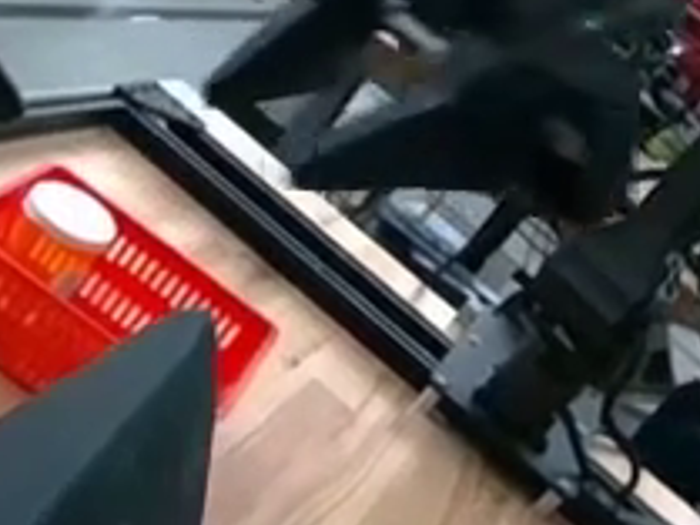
I'd like the distance from the camera to the spot at x=8, y=142.
(a) 68.8 centimetres
(b) 47.4 centimetres
Answer: (a)
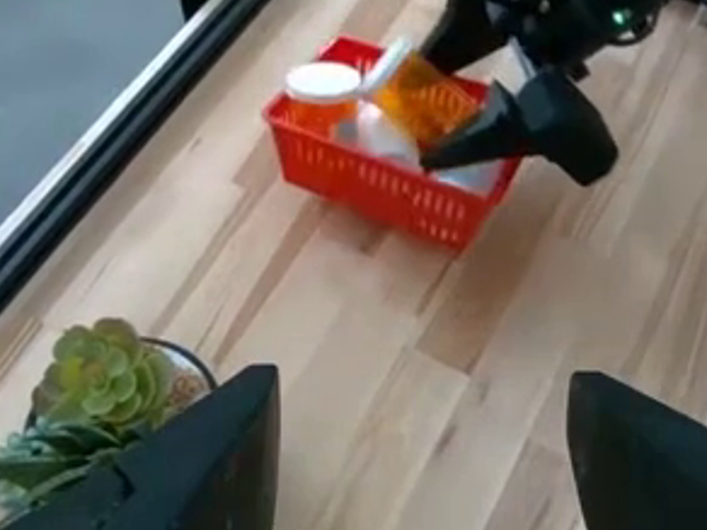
I'd like the distance from the camera to the spot at x=378, y=441.
(a) 94.0 centimetres
(b) 44.7 centimetres
Answer: (b)
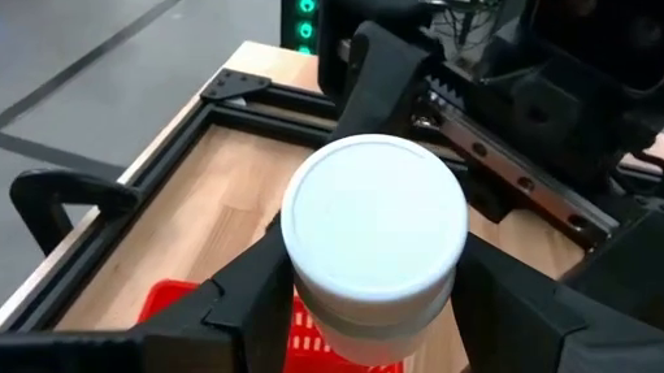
I'd like the distance from the camera to the spot at x=220, y=8.
(a) 31.7 centimetres
(b) 64.2 centimetres
(c) 262.5 centimetres
(d) 129.8 centimetres
Answer: (c)
